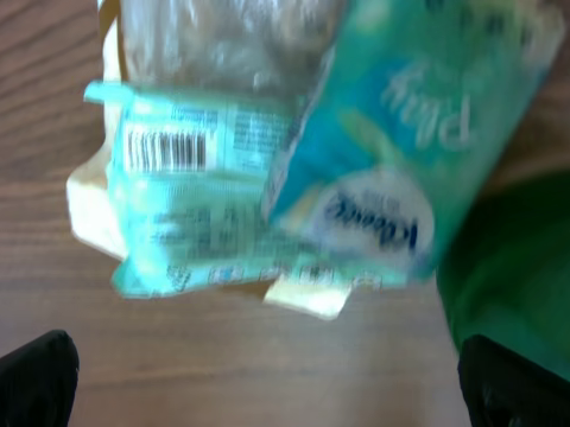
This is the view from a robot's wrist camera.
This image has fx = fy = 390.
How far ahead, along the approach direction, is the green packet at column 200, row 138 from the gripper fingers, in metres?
0.048 m.
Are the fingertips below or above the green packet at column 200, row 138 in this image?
Below.
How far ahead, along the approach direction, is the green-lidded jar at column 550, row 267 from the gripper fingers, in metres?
0.006 m.
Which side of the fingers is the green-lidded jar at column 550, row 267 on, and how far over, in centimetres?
6.5 cm right.
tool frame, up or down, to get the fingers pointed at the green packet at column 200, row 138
Up.
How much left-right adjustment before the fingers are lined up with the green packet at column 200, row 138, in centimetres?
2.4 cm left.
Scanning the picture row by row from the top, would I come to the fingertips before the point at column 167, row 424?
Yes.
